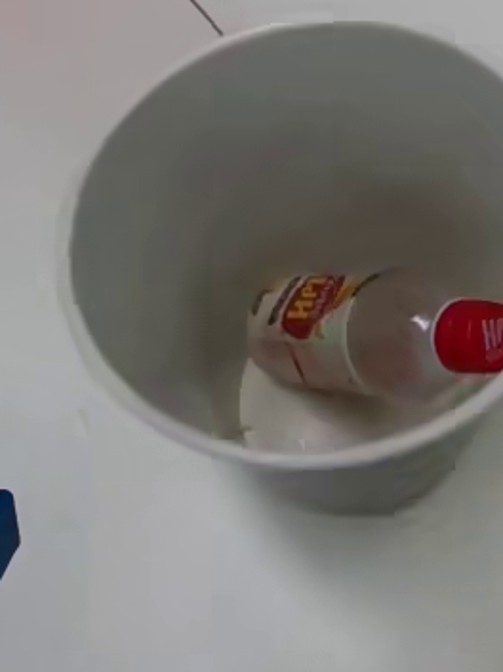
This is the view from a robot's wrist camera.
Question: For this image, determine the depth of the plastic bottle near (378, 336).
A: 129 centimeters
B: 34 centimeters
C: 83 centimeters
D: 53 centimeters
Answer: B: 34 centimeters

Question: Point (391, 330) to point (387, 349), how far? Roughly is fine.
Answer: 1 centimeter

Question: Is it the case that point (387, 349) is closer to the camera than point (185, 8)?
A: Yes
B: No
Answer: A: Yes

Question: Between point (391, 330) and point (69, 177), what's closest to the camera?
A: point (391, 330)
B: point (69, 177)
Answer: A: point (391, 330)

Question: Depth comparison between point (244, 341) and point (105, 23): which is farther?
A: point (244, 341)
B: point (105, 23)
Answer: B: point (105, 23)

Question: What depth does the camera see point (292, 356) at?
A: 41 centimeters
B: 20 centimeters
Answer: A: 41 centimeters

